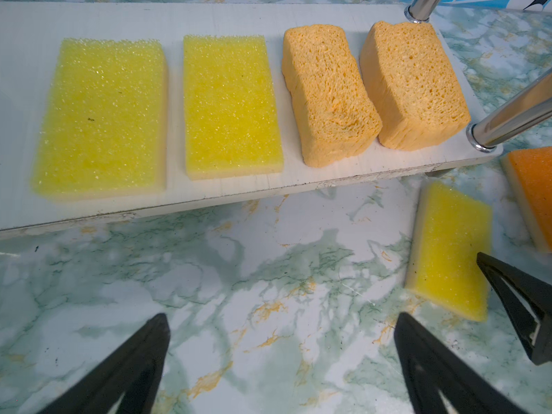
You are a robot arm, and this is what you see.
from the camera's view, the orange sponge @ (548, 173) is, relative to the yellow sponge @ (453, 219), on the right.
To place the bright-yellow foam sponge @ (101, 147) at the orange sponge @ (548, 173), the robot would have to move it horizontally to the right in the image.
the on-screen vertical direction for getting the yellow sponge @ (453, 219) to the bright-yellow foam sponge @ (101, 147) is up
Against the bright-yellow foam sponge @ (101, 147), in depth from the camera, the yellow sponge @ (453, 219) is farther.
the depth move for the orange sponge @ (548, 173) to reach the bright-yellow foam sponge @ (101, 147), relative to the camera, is closer
